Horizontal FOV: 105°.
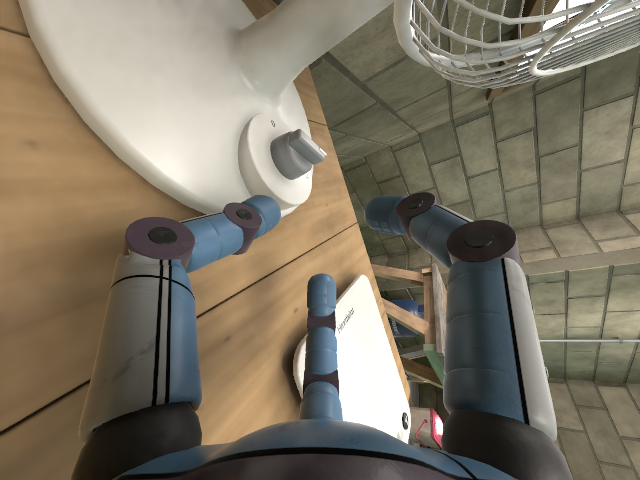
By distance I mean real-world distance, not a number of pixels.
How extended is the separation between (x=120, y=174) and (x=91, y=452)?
0.126 m

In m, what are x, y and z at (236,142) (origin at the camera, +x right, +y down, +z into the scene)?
(-0.054, -0.063, 0.158)

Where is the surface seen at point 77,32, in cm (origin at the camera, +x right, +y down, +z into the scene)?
(-10.6, -9.1, 10.7)

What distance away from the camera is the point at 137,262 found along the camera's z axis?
63 mm

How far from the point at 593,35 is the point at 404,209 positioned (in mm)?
104

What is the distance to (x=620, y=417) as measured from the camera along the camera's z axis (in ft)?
6.870

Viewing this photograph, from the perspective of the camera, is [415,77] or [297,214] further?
[415,77]

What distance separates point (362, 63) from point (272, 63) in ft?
1.576

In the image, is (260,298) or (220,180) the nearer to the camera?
(220,180)

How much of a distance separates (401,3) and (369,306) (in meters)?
0.267

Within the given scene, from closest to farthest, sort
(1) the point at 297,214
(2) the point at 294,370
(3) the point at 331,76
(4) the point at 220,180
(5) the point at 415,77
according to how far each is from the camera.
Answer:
1. (4) the point at 220,180
2. (2) the point at 294,370
3. (1) the point at 297,214
4. (3) the point at 331,76
5. (5) the point at 415,77

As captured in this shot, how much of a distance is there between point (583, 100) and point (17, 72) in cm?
208.8

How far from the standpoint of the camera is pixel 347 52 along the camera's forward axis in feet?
1.553

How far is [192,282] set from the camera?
0.143 meters

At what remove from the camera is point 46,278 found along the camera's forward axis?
0.095m

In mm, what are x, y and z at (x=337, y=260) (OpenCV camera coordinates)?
(21, 25, 293)

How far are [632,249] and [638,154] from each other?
55.4 cm

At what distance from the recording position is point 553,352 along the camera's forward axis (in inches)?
85.61

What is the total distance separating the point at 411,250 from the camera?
236.4 cm

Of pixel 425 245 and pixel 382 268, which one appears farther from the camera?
pixel 382 268

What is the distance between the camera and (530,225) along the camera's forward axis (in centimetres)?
188.7

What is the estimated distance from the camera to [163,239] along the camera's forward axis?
71 millimetres

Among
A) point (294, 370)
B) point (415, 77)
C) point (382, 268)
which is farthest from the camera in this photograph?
point (382, 268)
